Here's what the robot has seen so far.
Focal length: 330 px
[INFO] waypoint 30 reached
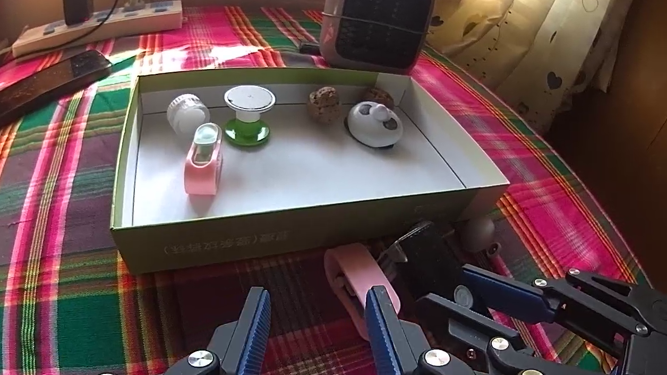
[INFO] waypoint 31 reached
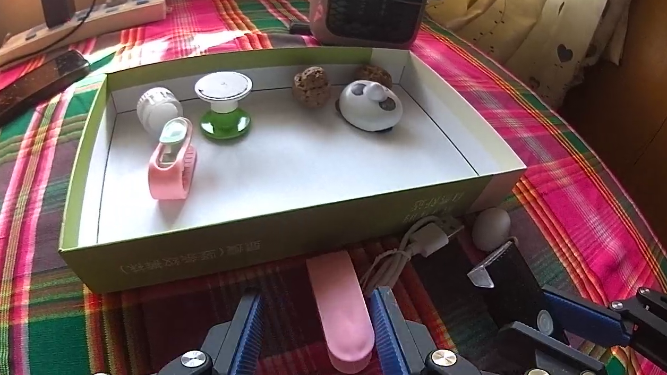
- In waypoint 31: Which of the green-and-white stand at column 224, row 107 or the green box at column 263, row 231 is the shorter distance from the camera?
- the green box
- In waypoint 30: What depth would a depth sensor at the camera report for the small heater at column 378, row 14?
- approximately 28.9 centimeters
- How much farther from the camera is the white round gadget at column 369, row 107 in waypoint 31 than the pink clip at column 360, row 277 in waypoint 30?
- 6.4 centimeters
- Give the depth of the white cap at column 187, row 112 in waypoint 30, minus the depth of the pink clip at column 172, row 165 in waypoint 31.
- 5.0 centimeters
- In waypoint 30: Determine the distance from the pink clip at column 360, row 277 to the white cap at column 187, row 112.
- approximately 14.9 centimeters
